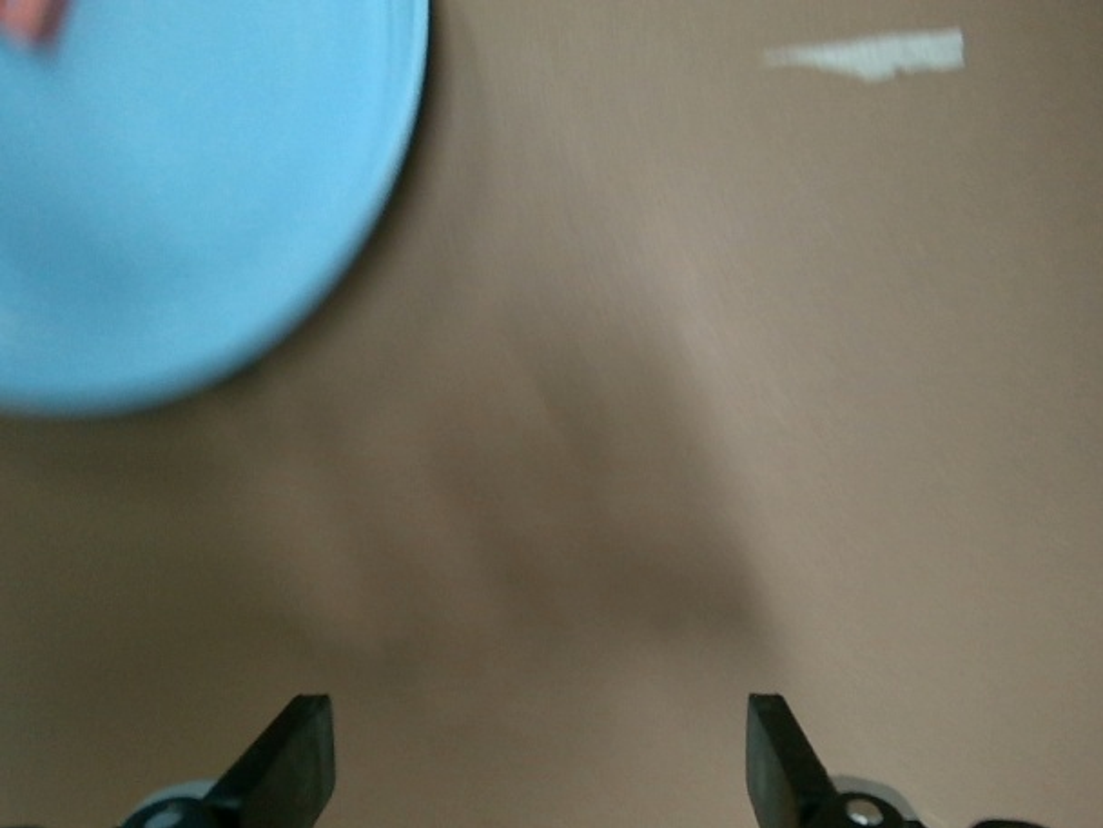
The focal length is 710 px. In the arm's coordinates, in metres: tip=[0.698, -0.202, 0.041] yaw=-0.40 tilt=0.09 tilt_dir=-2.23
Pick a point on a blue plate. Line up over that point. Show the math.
Blue plate: pixel (204, 153)
Where the gripper would land: (556, 620)
Error right in the picture ~ -0.093 m
Error up in the picture ~ 0.137 m
Picture right, in the arm's axes = (cos(yaw), sin(yaw)) = (cos(-0.40), sin(-0.40)) = (0.921, -0.389)
Picture up, in the arm's axes = (-sin(yaw), cos(yaw)) = (0.389, 0.921)
Move = error right * picture right + error up * picture up = -0.093 * (0.921, -0.389) + 0.137 * (0.389, 0.921) = (-0.032, 0.162) m
Goal = tip + move = (0.698, -0.202) + (-0.032, 0.162) = (0.666, -0.040) m
Distance to move = sqrt((-0.032)**2 + 0.162**2) = 0.165 m
Lined up before moving (within 0.02 m)? 0.165 >= 0.02, so no
